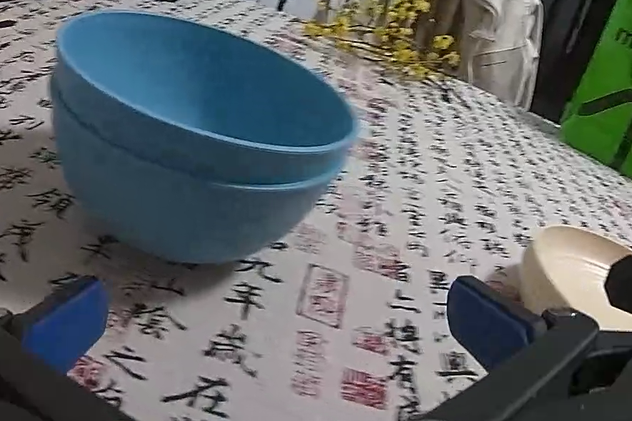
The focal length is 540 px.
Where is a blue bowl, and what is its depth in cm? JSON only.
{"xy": [191, 97], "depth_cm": 32.5}
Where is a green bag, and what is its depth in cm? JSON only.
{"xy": [623, 113], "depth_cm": 73.6}
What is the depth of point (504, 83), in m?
1.41
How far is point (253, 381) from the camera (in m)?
0.21
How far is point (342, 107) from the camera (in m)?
0.28
